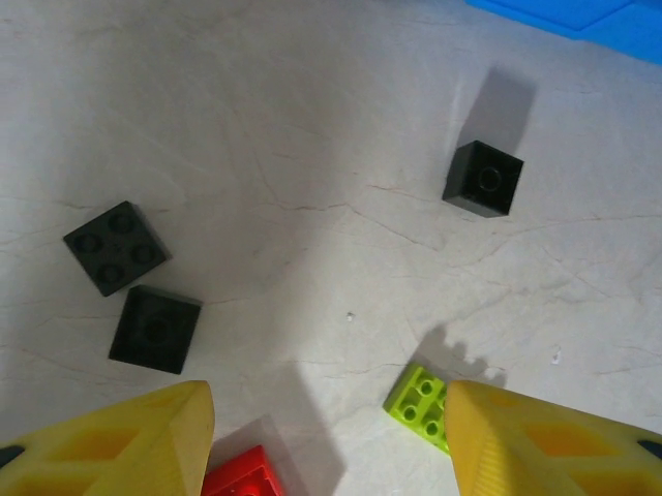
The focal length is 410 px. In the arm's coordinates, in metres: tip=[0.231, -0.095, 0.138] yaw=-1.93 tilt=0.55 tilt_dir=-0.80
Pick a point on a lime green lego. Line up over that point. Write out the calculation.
Lime green lego: at (415, 402)
Going straight down, the gripper lands at: (267, 325)
Error right in the picture ≈ 0.077 m
Error up in the picture ≈ -0.044 m
Picture right, in the arm's axes = (cos(yaw), sin(yaw)) = (cos(-1.93), sin(-1.93)) = (-0.352, -0.936)
Picture up, in the arm's axes = (-sin(yaw), cos(yaw)) = (0.936, -0.352)
Move = error right × picture right + error up × picture up = 0.077 × (-0.352, -0.936) + (-0.044) × (0.936, -0.352) = (-0.068, -0.057) m
New position = tip + move = (0.231, -0.095) + (-0.068, -0.057) = (0.163, -0.152) m
Distance to move = √((-0.068)² + (-0.057)²) = 0.089 m
Lined up before moving (within 0.02 m)? 0.089 ≥ 0.02, so no
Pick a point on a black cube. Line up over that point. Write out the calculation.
Black cube: at (483, 175)
Going straight down, the gripper lands at: (267, 325)
Error right in the picture ≈ 0.110 m
Error up in the picture ≈ 0.078 m
Picture right, in the arm's axes = (cos(yaw), sin(yaw)) = (cos(-1.93), sin(-1.93)) = (-0.352, -0.936)
Picture up, in the arm's axes = (-sin(yaw), cos(yaw)) = (0.936, -0.352)
Move = error right × picture right + error up × picture up = 0.110 × (-0.352, -0.936) + 0.078 × (0.936, -0.352) = (0.034, -0.130) m
New position = tip + move = (0.231, -0.095) + (0.034, -0.130) = (0.265, -0.225) m
Distance to move = √(0.034² + (-0.130)²) = 0.134 m
Lined up before moving (within 0.02 m)? 0.134 ≥ 0.02, so no
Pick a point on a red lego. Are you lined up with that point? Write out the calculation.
Red lego: at (246, 475)
Going straight down, the gripper lands at: (267, 325)
Error right in the picture ≈ -0.012 m
Error up in the picture ≈ -0.071 m
Picture right, in the arm's axes = (cos(yaw), sin(yaw)) = (cos(-1.93), sin(-1.93)) = (-0.352, -0.936)
Picture up, in the arm's axes = (-sin(yaw), cos(yaw)) = (0.936, -0.352)
Move = error right × picture right + error up × picture up = -0.012 × (-0.352, -0.936) + (-0.071) × (0.936, -0.352) = (-0.062, 0.036) m
New position = tip + move = (0.231, -0.095) + (-0.062, 0.036) = (0.169, -0.059) m
Distance to move = √((-0.062)² + 0.036²) = 0.072 m
Lined up (within 0.02 m)? 0.072 ≥ 0.02, so no
